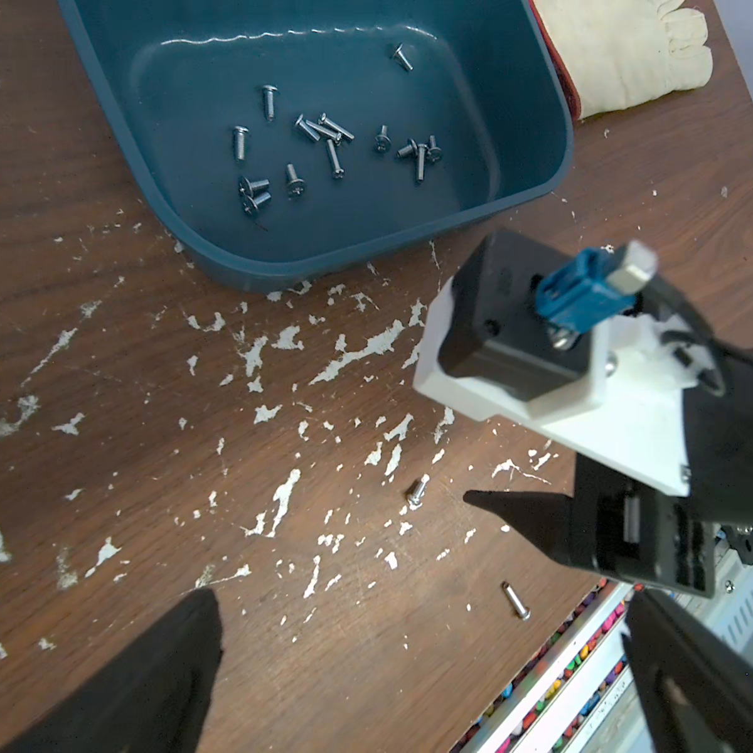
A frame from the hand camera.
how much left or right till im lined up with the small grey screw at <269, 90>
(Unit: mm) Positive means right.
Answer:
-87
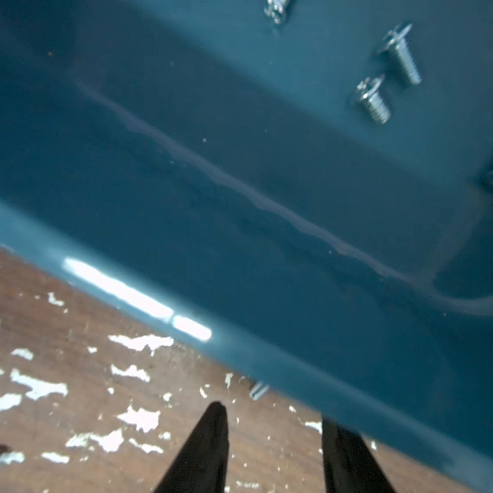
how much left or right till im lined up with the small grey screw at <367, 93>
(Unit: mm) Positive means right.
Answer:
+29
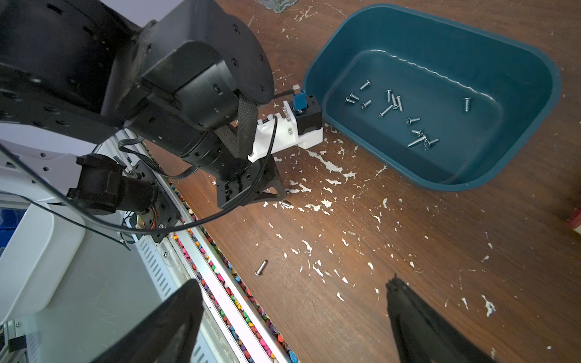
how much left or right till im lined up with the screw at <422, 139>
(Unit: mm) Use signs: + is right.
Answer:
+172
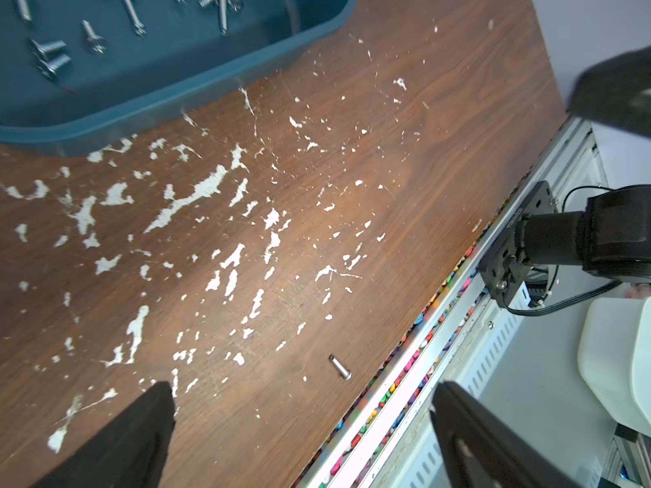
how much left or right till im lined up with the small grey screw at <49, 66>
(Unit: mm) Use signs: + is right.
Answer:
-143
